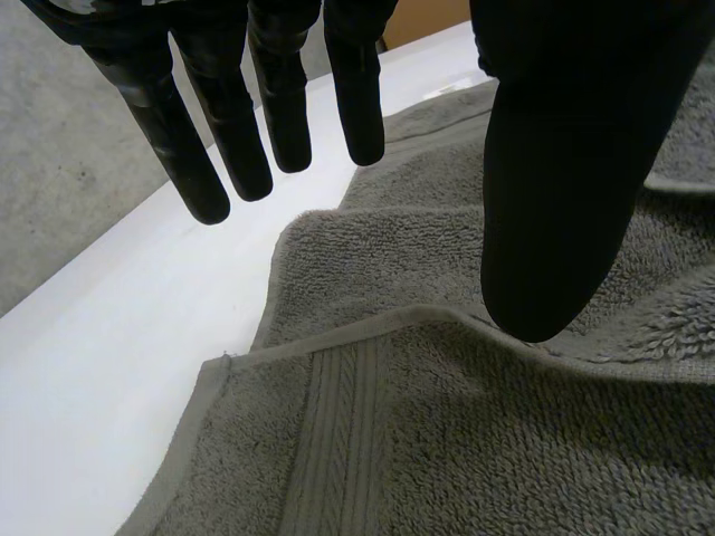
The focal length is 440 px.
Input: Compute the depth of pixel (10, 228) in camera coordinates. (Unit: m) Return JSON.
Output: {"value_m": 0.533}
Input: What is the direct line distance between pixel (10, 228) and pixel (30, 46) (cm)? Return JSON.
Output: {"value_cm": 24.1}
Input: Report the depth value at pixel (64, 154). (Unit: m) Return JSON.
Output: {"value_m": 0.587}
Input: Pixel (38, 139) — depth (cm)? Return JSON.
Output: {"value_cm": 56.3}
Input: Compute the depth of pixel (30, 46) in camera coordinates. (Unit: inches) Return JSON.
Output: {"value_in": 22.2}
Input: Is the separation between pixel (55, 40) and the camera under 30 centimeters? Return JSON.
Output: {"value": false}
